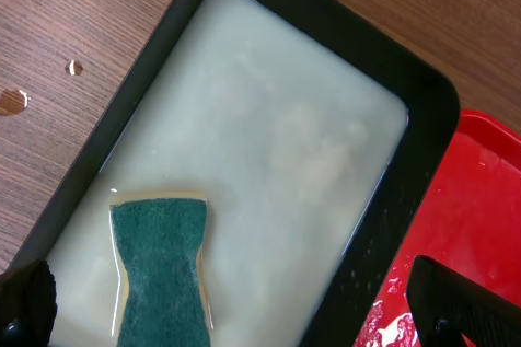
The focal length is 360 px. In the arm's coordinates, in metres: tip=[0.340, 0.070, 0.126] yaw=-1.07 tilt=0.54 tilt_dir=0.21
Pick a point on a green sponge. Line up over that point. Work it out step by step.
Green sponge: pixel (159, 222)
Spot straight below the gripper: (197, 222)
Gap right in the picture ≈ -0.021 m
Gap up in the picture ≈ 0.000 m
Picture right, in the arm's axes = (cos(yaw), sin(yaw)) = (cos(-1.07), sin(-1.07)) = (0.480, -0.877)
Picture up, in the arm's axes = (-sin(yaw), cos(yaw)) = (0.877, 0.480)
Move = gap right · picture right + gap up · picture up = -0.021 · (0.480, -0.877) + 0.000 · (0.877, 0.480) = (-0.010, 0.018) m
Target = tip + move = (0.340, 0.070) + (-0.010, 0.018) = (0.330, 0.088) m
Distance to move = √((-0.010)² + 0.018²) = 0.021 m
Lined up before moving (within 0.02 m)? 0.021 ≥ 0.02, so no
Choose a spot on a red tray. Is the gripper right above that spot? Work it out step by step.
Red tray: pixel (497, 226)
Spot straight below the gripper: (197, 222)
Gap right in the picture ≈ 0.232 m
Gap up in the picture ≈ -0.011 m
Picture right, in the arm's axes = (cos(yaw), sin(yaw)) = (cos(-1.07), sin(-1.07)) = (0.480, -0.877)
Picture up, in the arm's axes = (-sin(yaw), cos(yaw)) = (0.877, 0.480)
Move = gap right · picture right + gap up · picture up = 0.232 · (0.480, -0.877) + (-0.011) · (0.877, 0.480) = (0.102, -0.209) m
Target = tip + move = (0.340, 0.070) + (0.102, -0.209) = (0.442, -0.139) m
Distance to move = √(0.102² + (-0.209)²) = 0.233 m
Lined up (within 0.02 m)? 0.233 ≥ 0.02, so no
